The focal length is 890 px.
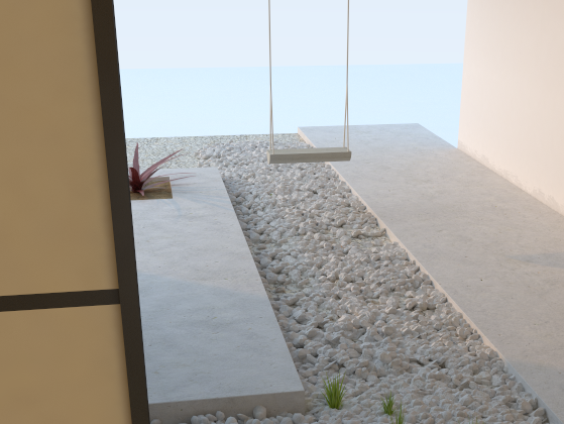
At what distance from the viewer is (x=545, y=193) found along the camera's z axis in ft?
17.9

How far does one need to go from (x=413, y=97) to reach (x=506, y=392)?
1101 centimetres

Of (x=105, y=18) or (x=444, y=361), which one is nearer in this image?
(x=105, y=18)

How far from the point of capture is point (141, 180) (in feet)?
18.7

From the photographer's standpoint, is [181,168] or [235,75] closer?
[181,168]

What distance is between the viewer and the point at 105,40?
0.66m

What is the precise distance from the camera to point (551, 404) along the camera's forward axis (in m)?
3.00

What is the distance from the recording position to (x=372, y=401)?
3.08m

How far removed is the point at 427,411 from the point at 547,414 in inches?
16.5

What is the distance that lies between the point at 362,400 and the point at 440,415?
0.29 m

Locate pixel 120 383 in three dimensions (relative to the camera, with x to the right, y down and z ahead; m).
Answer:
(-0.14, 0.14, 0.75)

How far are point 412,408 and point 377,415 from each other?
0.42ft

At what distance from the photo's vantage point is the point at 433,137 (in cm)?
743

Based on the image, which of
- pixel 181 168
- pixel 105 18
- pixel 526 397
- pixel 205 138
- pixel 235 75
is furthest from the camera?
pixel 235 75

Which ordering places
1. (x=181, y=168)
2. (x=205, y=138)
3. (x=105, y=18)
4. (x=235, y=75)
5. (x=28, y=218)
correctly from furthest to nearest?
(x=235, y=75), (x=205, y=138), (x=181, y=168), (x=28, y=218), (x=105, y=18)

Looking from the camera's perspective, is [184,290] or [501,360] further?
[184,290]

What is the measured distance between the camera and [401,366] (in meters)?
3.34

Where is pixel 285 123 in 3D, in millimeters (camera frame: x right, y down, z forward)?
(46, -1118, 11830)

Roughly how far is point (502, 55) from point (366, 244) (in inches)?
78.8

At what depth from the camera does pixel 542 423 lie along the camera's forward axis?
298cm

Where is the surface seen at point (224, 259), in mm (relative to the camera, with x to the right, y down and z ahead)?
(-277, 232, 4337)

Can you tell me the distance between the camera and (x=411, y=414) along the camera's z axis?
2953 millimetres

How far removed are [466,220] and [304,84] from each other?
10224 mm
